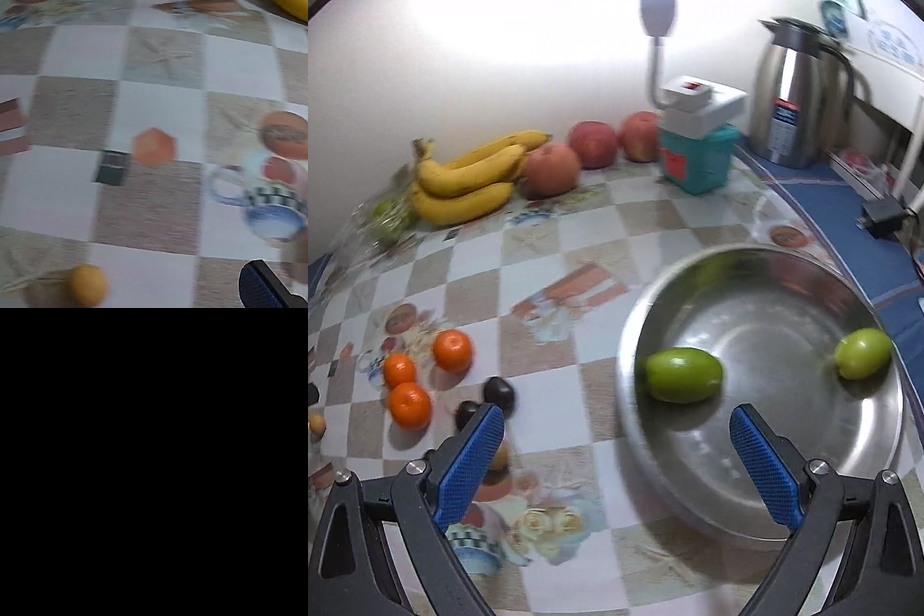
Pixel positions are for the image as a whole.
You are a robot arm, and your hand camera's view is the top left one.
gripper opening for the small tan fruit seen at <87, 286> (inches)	0.8
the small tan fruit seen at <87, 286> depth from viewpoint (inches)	6.2
